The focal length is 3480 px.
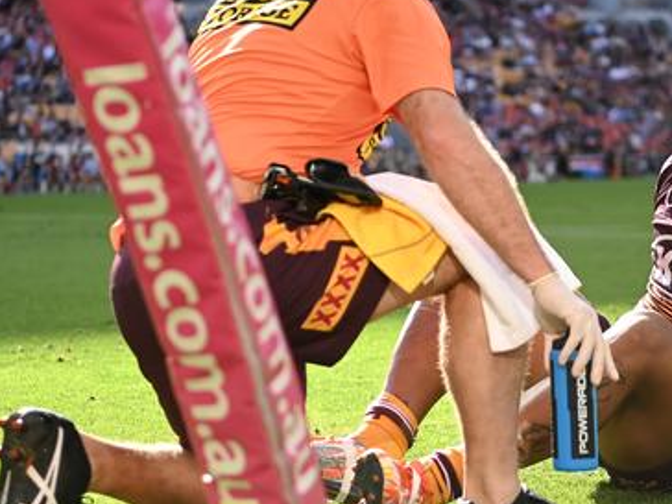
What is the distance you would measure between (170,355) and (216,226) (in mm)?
287

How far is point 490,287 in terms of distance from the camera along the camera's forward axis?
8.39 meters

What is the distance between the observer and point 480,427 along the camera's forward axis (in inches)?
340

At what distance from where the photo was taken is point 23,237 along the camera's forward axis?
3960 cm

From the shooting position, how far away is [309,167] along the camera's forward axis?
27.5ft

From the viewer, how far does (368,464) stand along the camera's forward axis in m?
9.50

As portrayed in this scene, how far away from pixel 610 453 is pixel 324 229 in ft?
7.85

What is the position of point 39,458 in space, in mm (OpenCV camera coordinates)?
(-729, 509, 8579)

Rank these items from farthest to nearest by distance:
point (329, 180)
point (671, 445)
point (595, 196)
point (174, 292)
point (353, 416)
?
point (595, 196)
point (353, 416)
point (671, 445)
point (329, 180)
point (174, 292)

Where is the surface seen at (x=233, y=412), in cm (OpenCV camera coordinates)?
(-18, 28, 597)

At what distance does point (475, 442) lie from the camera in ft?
28.5

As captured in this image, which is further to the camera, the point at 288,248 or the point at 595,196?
the point at 595,196

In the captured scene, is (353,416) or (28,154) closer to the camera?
(353,416)

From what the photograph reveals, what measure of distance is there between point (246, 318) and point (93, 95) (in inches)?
18.0

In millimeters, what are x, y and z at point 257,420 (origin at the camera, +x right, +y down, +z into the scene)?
(-134, 287, 5952)

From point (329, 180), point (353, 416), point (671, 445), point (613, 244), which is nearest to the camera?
point (329, 180)

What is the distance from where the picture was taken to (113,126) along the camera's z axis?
5864mm

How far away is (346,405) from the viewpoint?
1481cm

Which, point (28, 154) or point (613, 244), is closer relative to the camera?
point (613, 244)

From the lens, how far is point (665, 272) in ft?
35.9

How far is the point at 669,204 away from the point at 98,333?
1005 cm

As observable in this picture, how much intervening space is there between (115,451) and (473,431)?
37.1 inches

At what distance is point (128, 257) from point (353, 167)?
2.93 ft
